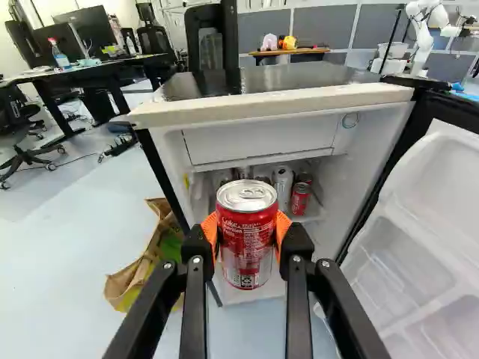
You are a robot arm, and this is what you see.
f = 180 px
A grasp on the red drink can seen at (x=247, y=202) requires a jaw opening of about 4.3cm.
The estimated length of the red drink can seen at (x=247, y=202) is 11.1cm.
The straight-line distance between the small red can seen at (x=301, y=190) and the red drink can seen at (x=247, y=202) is 43.2cm.
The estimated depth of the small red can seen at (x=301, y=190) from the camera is 54.8cm.
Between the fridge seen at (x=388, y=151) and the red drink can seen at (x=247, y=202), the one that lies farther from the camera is the fridge.
